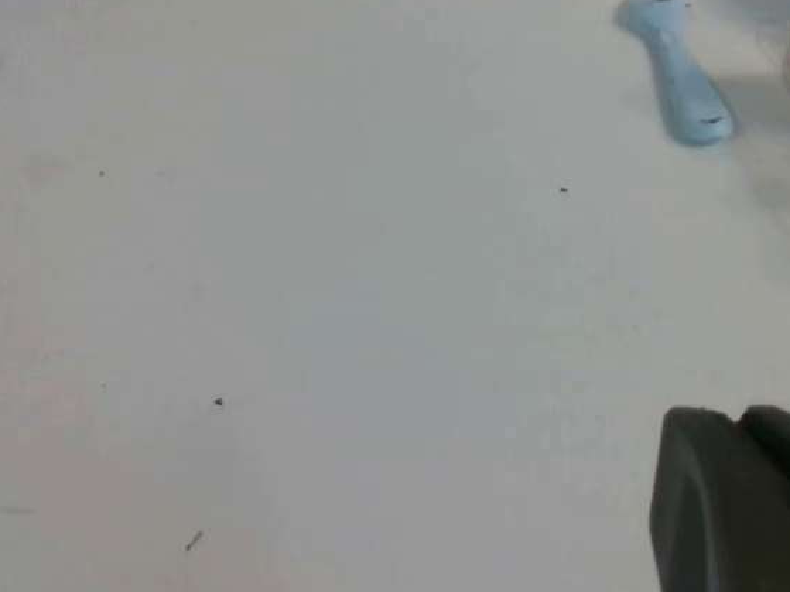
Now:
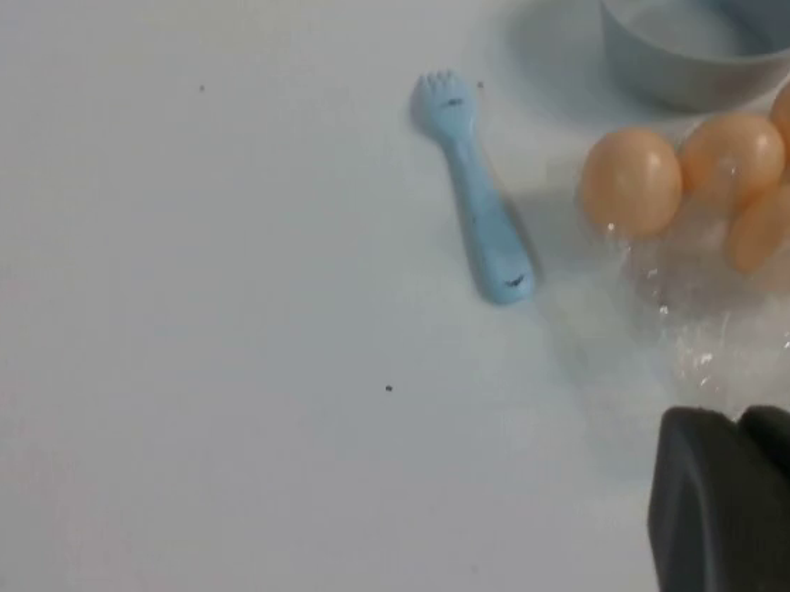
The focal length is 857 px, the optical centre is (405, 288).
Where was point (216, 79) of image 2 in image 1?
out of view
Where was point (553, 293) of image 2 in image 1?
[751, 140]
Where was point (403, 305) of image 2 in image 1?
[587, 139]
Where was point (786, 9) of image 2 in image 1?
out of view
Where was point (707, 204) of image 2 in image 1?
out of view
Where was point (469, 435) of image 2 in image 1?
[645, 233]
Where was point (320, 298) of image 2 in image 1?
[502, 129]
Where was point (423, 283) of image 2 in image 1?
[610, 125]
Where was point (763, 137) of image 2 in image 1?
out of view
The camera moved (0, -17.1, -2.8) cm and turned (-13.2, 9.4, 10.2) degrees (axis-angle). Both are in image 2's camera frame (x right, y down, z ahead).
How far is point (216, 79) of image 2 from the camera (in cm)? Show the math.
Same point in image 1: out of view, so can't triangulate
Depth by eye ≈ 50.2 cm
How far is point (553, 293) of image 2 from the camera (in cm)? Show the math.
Same point in image 1: (751, 140)
Lens distortion: small
With the camera's turn undone = (751, 140) rotated by (13.2, -9.4, -10.2) degrees = (566, -112)
Shift in y = -112 - 293 = -405 px
Pixels from centre = -112 - 288 = -400 px
Depth = (focal length * move down - pixels from centre * move ahead) / shift = (857 * (-17.1) - (-400) * (-2.8)) / (-405) = (-14654.7 - 1120) / (-405) = -15774.7 / (-405) = 38.9 cm
